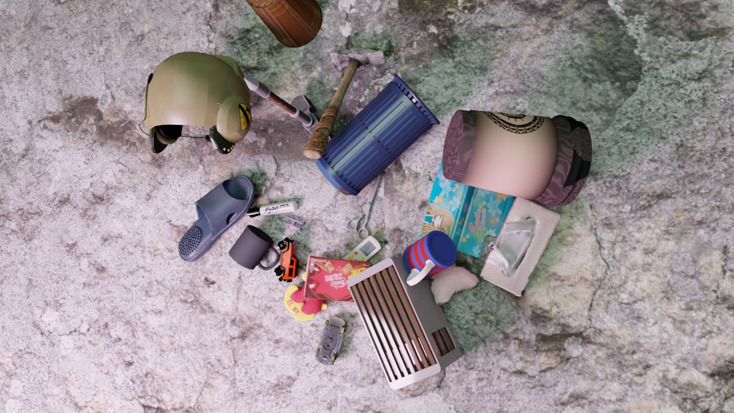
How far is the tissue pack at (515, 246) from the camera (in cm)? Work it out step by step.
Edge pixels: (540, 205), (499, 287)
Actual span parallel to the image plane ≈ 17.9 cm
Apparent span = √((540 − 499)² + (287 − 205)²) = 92 px
Focal length ≈ 530 px
Distance = focal length × actual span / apparent span = 530 × 17.9 / 92 = 103.1 cm
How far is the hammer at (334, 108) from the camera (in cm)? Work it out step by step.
Edge pixels: (376, 50), (304, 155)
Actual span parallel to the image plane ≈ 27.4 cm
Apparent span = √((376 − 304)² + (155 − 50)²) = 127 px
Distance = focal length × actual span / apparent span = 530 × 27.4 / 127 = 114.3 cm
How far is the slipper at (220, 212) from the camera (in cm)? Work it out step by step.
Edge pixels: (178, 251), (251, 180)
Actual span parallel to the image plane ≈ 24.1 cm
Apparent span = √((251 − 178)² + (251 − 180)²) = 102 px
Distance = focal length × actual span / apparent span = 530 × 24.1 / 102 = 125.2 cm
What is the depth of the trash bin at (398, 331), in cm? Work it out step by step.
Edge pixels: (380, 261), (428, 376)
Actual span parallel to the image plane ≈ 24.9 cm
Apparent span = √((428 − 380)² + (376 − 261)²) = 125 px
Distance = focal length × actual span / apparent span = 530 × 24.9 / 125 = 105.6 cm
